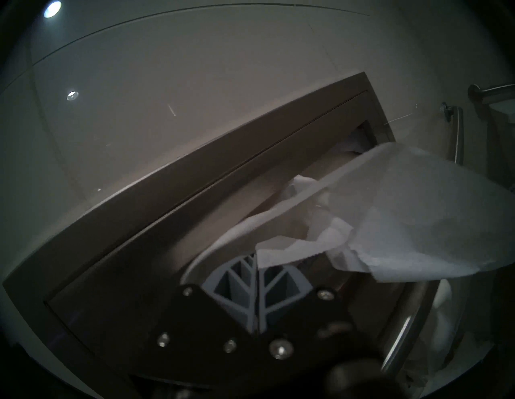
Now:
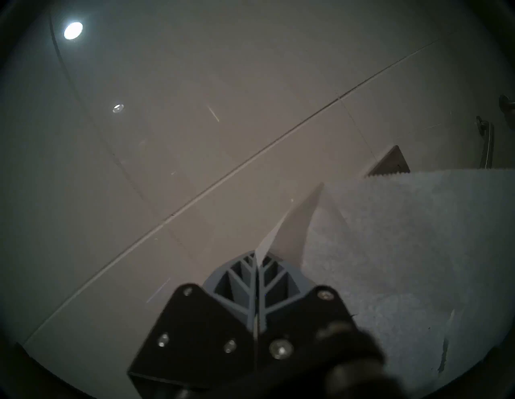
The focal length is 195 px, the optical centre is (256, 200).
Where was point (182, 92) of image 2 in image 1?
out of view
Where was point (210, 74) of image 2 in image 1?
out of view
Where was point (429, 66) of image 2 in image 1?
[394, 36]
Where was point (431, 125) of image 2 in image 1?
[398, 79]
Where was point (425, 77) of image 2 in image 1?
[390, 40]
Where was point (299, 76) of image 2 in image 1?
out of view
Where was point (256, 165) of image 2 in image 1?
[175, 19]
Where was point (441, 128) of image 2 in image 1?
[408, 87]
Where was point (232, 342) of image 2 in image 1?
on the gripper
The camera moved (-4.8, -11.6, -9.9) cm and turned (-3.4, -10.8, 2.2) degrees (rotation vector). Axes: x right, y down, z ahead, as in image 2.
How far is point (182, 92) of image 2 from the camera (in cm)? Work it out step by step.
In image 1: out of view, so can't triangulate
Depth: about 20.9 cm
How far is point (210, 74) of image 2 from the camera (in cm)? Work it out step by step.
In image 1: out of view, so can't triangulate
Depth: about 22.0 cm
